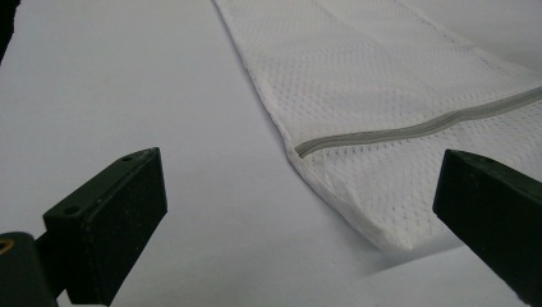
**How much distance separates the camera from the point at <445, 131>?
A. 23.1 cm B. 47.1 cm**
A. 23.1 cm

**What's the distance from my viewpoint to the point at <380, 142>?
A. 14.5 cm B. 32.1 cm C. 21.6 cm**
C. 21.6 cm

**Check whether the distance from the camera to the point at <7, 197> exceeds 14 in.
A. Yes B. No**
B. No

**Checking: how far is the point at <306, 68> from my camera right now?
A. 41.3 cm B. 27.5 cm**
B. 27.5 cm

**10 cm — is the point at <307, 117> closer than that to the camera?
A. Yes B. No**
B. No

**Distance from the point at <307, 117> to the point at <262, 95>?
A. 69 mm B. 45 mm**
B. 45 mm

